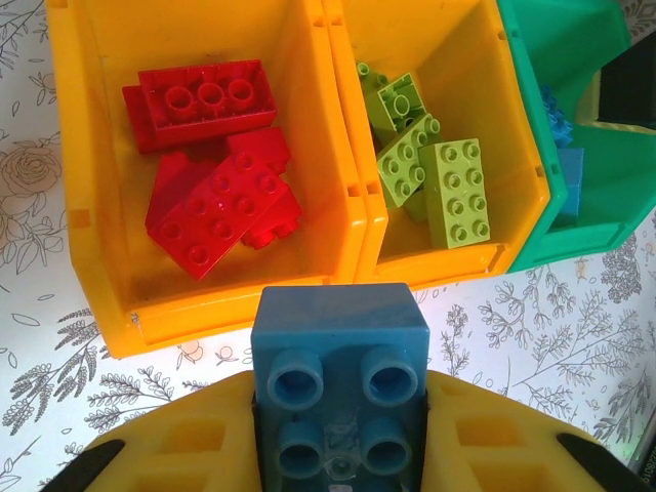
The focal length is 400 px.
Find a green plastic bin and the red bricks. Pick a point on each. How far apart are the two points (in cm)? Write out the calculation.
Green plastic bin: at (575, 62), depth ≈ 31.5 cm
Red bricks: at (215, 195), depth ≈ 18.9 cm
Offset across the image ≈ 27.8 cm
Depth offset = 31.5 - 18.9 = 12.6 cm
Total distance = √(offset across the image² + depth offset²) = √(27.8² + 12.6²) = 30.5 cm
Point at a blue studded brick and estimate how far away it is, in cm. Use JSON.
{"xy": [340, 390], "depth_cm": 7.6}
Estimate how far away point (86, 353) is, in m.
0.205
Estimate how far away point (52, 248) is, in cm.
20.8
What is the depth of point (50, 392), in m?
0.197
